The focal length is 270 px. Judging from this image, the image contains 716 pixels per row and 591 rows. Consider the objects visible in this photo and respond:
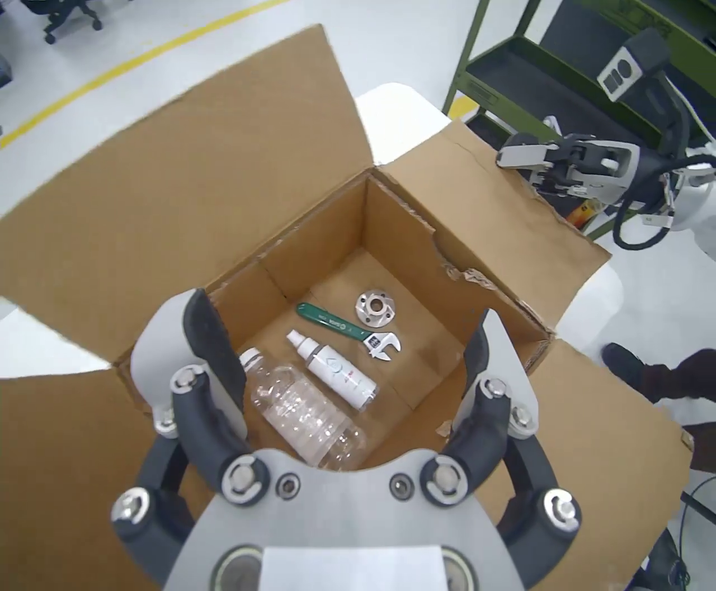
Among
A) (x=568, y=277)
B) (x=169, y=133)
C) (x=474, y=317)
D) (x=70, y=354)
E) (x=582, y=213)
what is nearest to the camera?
(x=169, y=133)

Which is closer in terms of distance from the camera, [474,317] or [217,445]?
[217,445]

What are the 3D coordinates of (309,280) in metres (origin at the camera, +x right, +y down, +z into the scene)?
(-0.055, -0.026, 0.385)

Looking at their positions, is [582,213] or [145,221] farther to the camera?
[582,213]

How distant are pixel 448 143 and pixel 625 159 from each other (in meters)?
0.161

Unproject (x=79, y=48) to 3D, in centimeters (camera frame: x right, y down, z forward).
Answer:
(-173.9, -161.6, 146.9)

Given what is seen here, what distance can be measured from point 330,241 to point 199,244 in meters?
0.163

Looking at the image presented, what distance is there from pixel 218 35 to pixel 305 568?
2338 mm

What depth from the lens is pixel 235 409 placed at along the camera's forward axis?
0.087 m

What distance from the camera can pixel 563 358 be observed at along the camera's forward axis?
212mm

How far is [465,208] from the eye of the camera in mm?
269

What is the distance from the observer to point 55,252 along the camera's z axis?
171 mm

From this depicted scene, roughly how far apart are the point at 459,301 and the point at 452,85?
0.861 metres

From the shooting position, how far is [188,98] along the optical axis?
18.1 cm

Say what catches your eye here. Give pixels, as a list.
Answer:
- clear bottle [306,414]

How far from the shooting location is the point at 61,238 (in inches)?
6.69

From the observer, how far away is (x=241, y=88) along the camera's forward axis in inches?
7.71

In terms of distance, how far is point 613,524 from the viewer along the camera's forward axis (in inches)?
6.32
